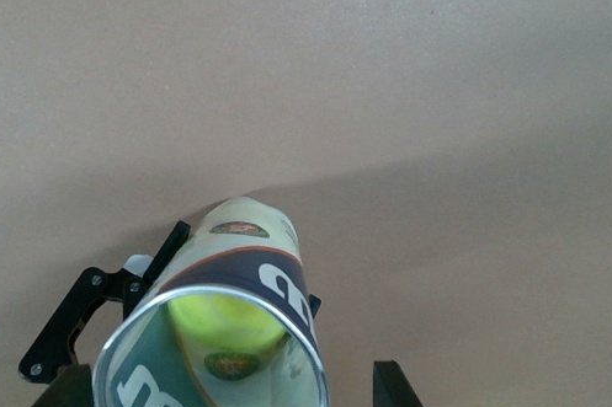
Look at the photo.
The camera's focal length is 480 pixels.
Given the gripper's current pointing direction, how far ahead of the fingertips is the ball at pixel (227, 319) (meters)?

0.058

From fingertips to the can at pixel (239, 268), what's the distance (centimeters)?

3.5

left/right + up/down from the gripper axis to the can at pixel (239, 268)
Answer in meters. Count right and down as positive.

[0.002, -0.034]

